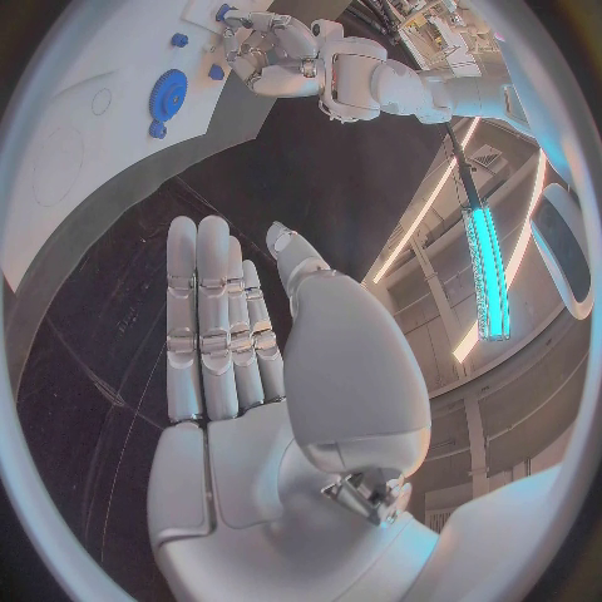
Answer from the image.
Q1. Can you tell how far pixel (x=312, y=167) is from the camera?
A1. 0.926 m

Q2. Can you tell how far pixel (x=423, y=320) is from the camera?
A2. 2.322 m

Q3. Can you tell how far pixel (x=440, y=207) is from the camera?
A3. 2.258 m

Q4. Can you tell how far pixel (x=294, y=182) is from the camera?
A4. 0.956 m

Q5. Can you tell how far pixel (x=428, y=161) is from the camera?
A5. 0.979 m

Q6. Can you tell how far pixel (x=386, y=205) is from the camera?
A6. 1.131 m

